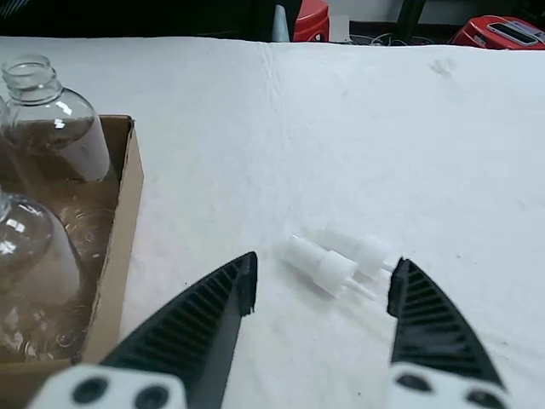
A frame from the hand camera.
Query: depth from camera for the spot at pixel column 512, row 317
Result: 22.1 cm
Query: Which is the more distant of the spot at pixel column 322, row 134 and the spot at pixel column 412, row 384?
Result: the spot at pixel column 322, row 134
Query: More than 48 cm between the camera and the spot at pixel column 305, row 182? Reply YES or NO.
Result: NO
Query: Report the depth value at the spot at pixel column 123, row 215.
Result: 20.7 cm
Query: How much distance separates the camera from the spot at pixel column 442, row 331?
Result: 9.2 cm
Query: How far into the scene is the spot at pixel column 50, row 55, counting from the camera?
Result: 37.2 cm
